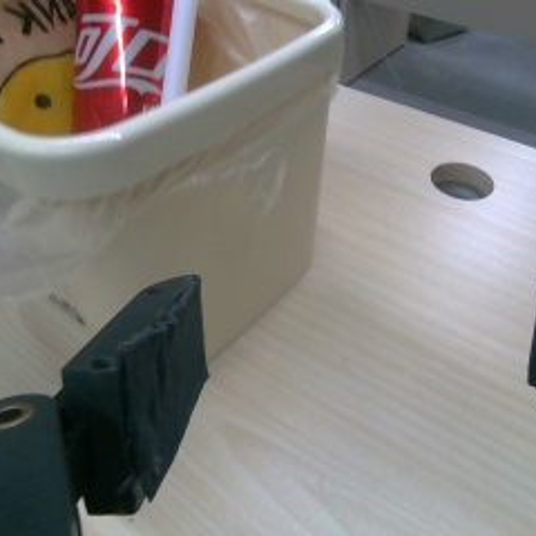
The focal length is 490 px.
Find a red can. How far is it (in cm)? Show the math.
Pixel: (121, 45)
Endpoints: (77, 65), (164, 65)
Apparent size = 164 - 77 = 87 px
Physical size ~ 4.2 cm
Depth = focal length * physical size / apparent size = 490 * 4.2 / 87 = 23.7 cm
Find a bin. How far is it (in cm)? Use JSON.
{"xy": [170, 195], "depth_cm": 16.9}
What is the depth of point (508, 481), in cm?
22.5
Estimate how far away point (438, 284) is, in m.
0.305
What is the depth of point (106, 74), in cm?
23.5
